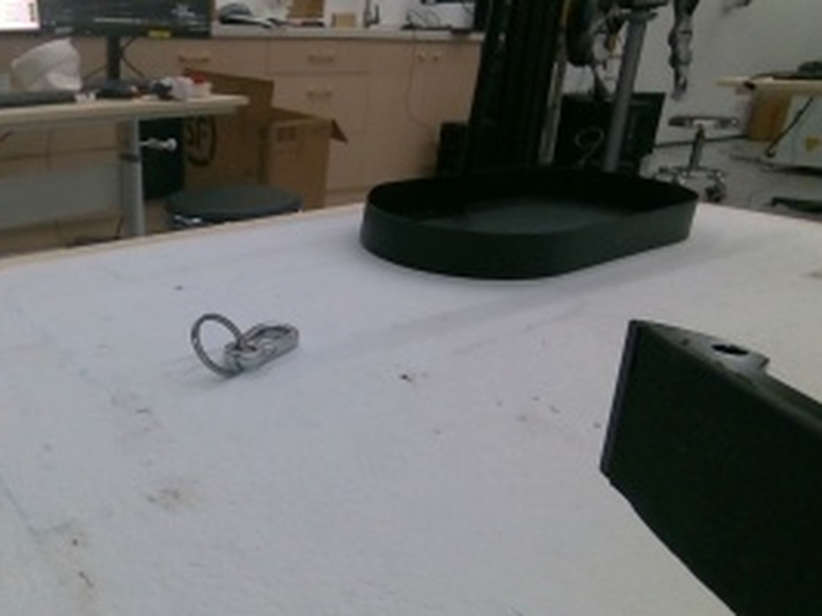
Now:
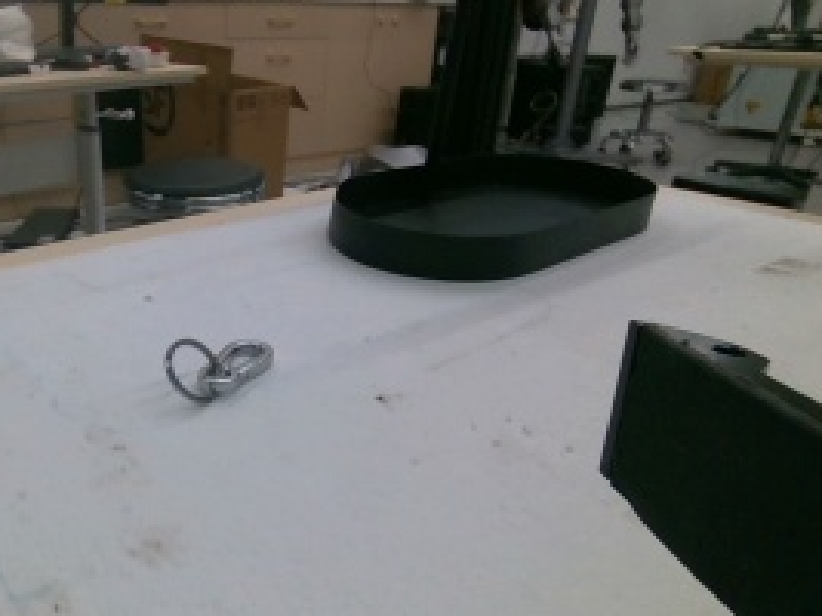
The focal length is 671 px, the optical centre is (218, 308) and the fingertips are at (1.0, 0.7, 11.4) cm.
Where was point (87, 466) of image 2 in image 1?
[112, 425]
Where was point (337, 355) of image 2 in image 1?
[363, 339]
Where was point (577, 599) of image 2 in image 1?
[598, 555]
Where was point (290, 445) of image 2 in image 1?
[312, 413]
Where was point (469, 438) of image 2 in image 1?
[494, 413]
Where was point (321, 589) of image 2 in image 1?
[336, 537]
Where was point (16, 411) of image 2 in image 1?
[46, 378]
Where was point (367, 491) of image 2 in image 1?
[388, 454]
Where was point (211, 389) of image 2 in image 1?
[236, 363]
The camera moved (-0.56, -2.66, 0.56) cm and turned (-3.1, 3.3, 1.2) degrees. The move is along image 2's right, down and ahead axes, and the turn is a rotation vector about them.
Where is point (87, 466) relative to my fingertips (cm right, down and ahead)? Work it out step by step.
Same point in image 1: (112, 425)
Lens distortion: small
With the camera's turn undone = (112, 425) rotated by (3.1, -3.3, -1.2) degrees = (75, 392)
Disparity in y = 392 - 466 = -74 px
Pixels from centre = 392 - 308 = 84 px
Depth = (focal length * move down - pixels from centre * move ahead) / disparity = (671 * (-2.66) - 84 * 0.56) / (-74) = (-1784.86 - 47.04) / (-74) = -1831.9 / (-74) = 24.8 cm
Right of the camera = (x - centre x) * depth / focal length = (87 - 218) * 24.8 / 671 = -4.8 cm
Down from the camera = (y - centre y) * depth / focal length = (466 - 308) * 24.8 / 671 = 5.8 cm
Offset = (right, down, depth) - fingertips = (-4.8, 5.8, 24.8) - (1.0, 0.7, 11.4) = (-5.8, 5.1, 13.4) cm
Would closing now pinch that exact spot? no
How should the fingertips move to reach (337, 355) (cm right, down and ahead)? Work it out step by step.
Same point in image 1: (363, 339)
Lens distortion: small
With the camera's turn undone = (363, 339) rotated by (3.1, -3.3, -1.2) degrees = (323, 300)
Disparity in y = 300 - 355 = -55 px
Pixels from centre = 300 - 308 = -8 px
Depth = (focal length * move down - pixels from centre * move ahead) / disparity = (671 * (-2.66) - (-8) * 0.56) / (-55) = (-1784.86 - (-4.48)) / (-55) = -1780.38 / (-55) = 32.4 cm
Right of the camera = (x - centre x) * depth / focal length = (337 - 218) * 32.4 / 671 = 5.7 cm
Down from the camera = (y - centre y) * depth / focal length = (355 - 308) * 32.4 / 671 = 2.3 cm
Offset = (right, down, depth) - fingertips = (5.7, 2.3, 32.4) - (1.0, 0.7, 11.4) = (4.7, 1.6, 21.0) cm
Would closing now pinch that exact spot? no
